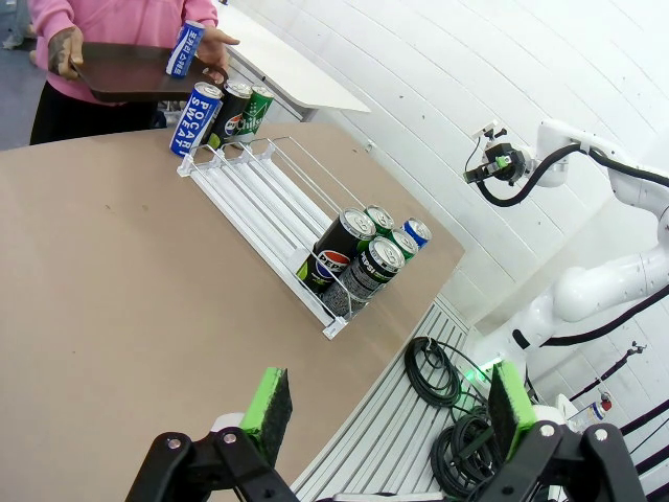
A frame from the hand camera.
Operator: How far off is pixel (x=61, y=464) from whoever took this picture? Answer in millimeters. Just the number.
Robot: 237
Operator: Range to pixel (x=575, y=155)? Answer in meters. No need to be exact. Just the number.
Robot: 1.53
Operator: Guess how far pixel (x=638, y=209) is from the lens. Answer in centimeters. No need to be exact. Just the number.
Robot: 138
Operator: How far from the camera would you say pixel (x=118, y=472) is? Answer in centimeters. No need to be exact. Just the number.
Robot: 27
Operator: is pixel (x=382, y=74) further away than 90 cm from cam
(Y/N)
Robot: Y
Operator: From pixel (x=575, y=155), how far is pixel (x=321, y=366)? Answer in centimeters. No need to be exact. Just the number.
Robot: 169
